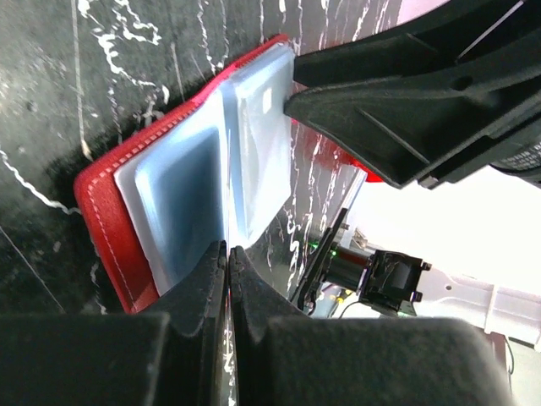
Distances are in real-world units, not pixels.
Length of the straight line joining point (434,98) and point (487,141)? 1.6 in
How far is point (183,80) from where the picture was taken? 5.4 in
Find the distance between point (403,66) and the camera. 8.4 in
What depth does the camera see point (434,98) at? 6.9 in
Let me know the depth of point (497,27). 7.7 in
